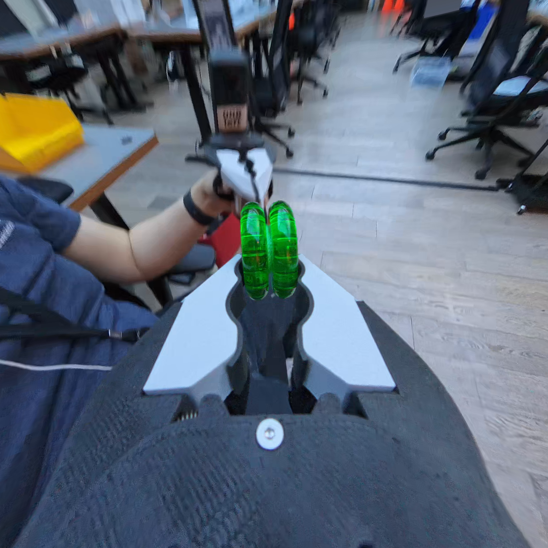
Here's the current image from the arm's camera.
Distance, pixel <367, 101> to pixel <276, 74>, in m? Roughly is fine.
~1.62 m
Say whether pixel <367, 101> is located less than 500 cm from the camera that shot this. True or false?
true
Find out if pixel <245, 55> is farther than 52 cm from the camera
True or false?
false
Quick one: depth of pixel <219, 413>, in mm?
~56 mm
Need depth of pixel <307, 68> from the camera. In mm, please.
~3583 mm
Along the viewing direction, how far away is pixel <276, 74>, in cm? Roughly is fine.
~164 cm
